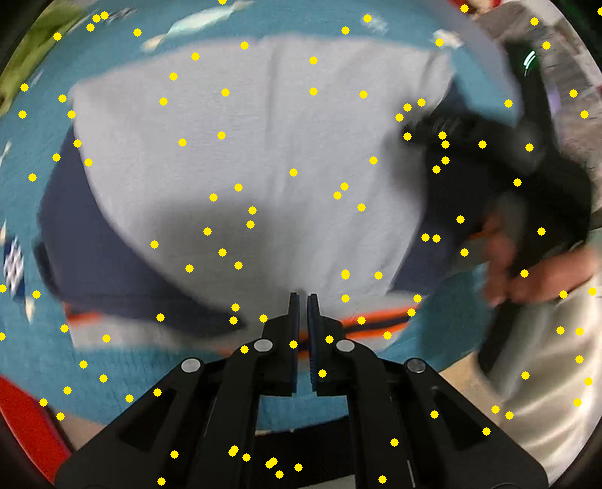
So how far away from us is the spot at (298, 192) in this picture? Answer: 15.2 centimetres.
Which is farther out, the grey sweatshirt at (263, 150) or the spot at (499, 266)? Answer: The grey sweatshirt at (263, 150).
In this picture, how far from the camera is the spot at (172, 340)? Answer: 12.9 centimetres.
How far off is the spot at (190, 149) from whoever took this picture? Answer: 13.8 centimetres.
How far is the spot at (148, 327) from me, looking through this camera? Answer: 12.5 centimetres.
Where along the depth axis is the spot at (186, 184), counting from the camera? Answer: 13.7 centimetres.
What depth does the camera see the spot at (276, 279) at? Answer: 14.4 centimetres.
